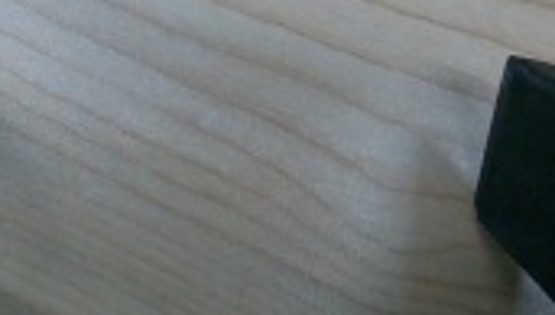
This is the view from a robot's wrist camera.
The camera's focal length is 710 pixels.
How far is pixel (11,209) from where the picture was taken?

3.9 inches.

depth of pixel (232,202)

4.2 inches.

What's the distance to pixel (300,99) from the camera position?

4.5 inches.

Depth of pixel (342,69) from the viewer?

4.6 inches.

How far would I have to move to get from pixel (232,202) to pixel (157,274) in a straight line?

0.6 inches.

what depth is pixel (137,8) at

4.5 inches.

Depth estimate for pixel (157,274), please.

3.9 inches.

